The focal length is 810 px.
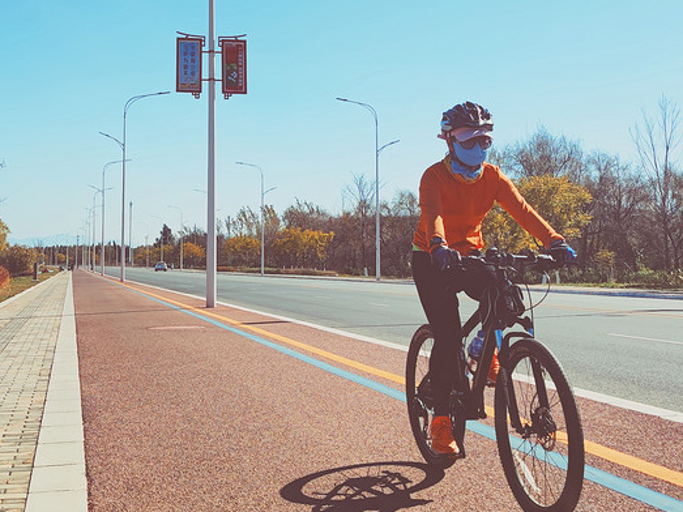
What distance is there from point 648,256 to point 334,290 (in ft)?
110

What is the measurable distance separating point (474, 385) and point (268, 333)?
9.29 meters

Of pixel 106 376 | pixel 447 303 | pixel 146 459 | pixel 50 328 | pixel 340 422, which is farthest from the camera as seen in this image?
pixel 50 328

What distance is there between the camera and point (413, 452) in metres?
5.32

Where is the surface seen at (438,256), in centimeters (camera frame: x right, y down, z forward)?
(46, 0, 402)

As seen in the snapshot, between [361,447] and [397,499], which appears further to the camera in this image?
[361,447]

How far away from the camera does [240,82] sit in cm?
1975

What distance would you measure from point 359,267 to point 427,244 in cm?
7080

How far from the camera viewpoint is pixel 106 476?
4879 mm

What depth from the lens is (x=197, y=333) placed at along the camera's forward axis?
1350 cm

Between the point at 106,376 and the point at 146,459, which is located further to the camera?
the point at 106,376

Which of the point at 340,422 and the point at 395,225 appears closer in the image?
the point at 340,422

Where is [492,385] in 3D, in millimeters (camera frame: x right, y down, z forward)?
(760, 652, 4298)

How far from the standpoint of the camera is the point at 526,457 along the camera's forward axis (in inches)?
159

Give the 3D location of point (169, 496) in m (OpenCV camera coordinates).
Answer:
(-0.94, 1.29, 4.45)

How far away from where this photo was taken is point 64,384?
8.34m

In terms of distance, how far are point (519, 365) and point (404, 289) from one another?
29071 mm

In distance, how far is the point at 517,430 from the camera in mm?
4116

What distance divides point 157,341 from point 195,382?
4.28 meters

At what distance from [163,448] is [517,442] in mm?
2537

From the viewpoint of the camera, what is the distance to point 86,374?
9146 millimetres

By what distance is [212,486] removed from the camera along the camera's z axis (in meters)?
4.62

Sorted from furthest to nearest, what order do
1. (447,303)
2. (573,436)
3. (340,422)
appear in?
(340,422), (447,303), (573,436)
